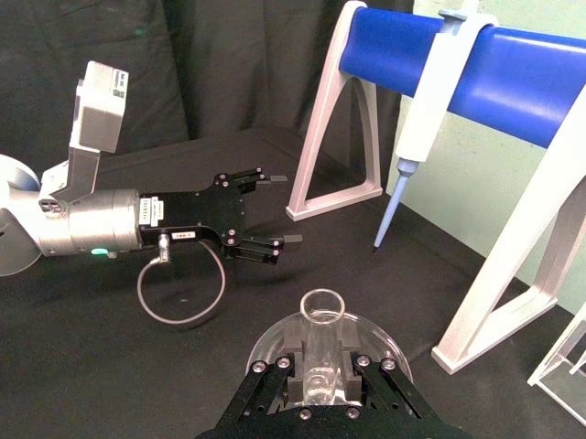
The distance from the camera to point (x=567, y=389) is 31.3 centimetres.
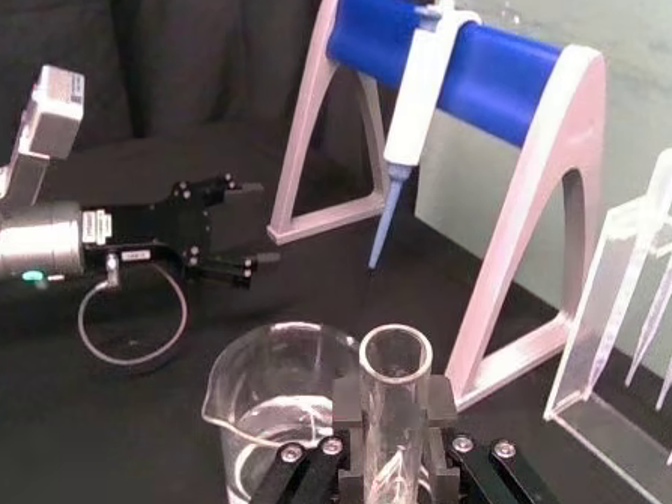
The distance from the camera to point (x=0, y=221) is 41.9 centimetres.
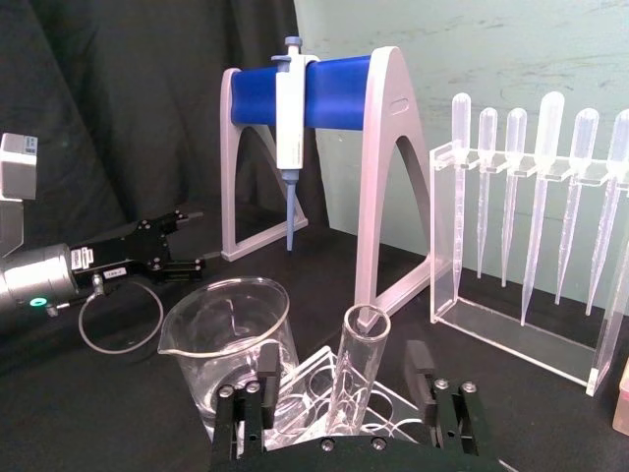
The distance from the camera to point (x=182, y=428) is 34.3 centimetres.
